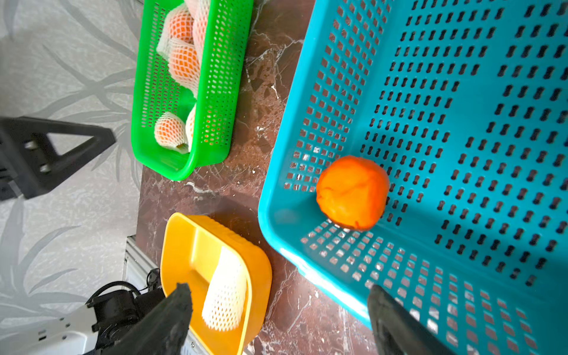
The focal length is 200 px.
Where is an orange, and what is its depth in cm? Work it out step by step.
Position in the image: (352, 189)
Edge pixels: (317, 184), (385, 199)
Size in pixels = sqrt((385 - 317)^2 + (199 - 184)^2) = 70 px
Actual size: about 6.4 cm
Distance from the camera = focal length * actual size / size in pixels = 200 * 6.4 / 70 = 18.3 cm
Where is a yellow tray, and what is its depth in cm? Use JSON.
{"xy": [196, 238], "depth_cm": 43.5}
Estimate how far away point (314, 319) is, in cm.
27.8
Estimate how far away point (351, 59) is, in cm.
20.6
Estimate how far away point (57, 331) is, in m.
0.344
